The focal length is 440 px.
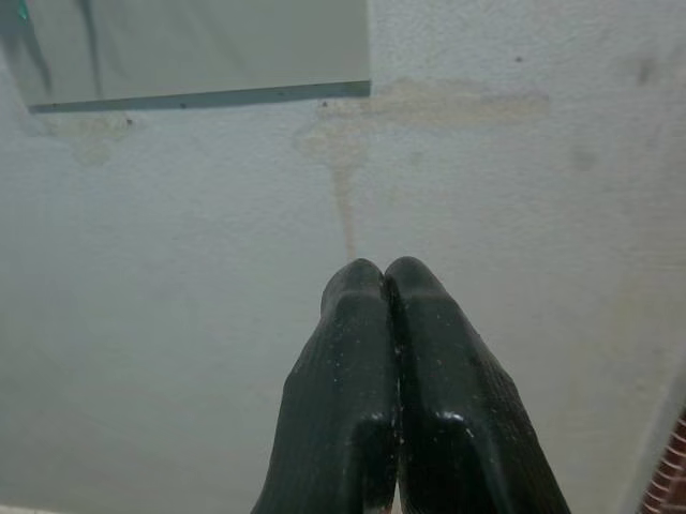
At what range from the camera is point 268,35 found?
1.028 ft

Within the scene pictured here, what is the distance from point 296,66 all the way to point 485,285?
9.56 inches

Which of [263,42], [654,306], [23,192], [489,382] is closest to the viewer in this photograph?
[489,382]

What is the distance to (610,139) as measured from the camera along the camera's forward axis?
30.9 cm

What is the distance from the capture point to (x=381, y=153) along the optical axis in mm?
346

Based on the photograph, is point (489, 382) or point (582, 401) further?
point (582, 401)

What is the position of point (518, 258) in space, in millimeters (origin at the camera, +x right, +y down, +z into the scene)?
(150, 7, 372)

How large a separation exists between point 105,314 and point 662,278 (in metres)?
0.568

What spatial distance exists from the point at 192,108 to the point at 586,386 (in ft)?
1.474

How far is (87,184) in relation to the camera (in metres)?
0.420

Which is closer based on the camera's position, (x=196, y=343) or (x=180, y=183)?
(x=180, y=183)

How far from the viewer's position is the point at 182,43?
12.93 inches

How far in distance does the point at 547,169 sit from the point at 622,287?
13.0cm

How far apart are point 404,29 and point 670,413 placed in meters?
0.439

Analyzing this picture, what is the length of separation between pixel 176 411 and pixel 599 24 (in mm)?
618

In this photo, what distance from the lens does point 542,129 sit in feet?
1.028

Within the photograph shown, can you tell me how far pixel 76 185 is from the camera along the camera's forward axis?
422 mm

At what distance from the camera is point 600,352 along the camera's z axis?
40.7cm

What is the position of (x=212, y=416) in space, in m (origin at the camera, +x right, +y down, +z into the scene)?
(-0.173, 0.220, 0.578)

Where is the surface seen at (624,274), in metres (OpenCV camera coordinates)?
(0.234, 0.020, 0.361)

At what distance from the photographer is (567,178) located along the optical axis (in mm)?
328

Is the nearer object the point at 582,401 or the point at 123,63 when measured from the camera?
the point at 123,63

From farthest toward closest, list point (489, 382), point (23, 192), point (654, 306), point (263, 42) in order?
point (23, 192), point (654, 306), point (263, 42), point (489, 382)
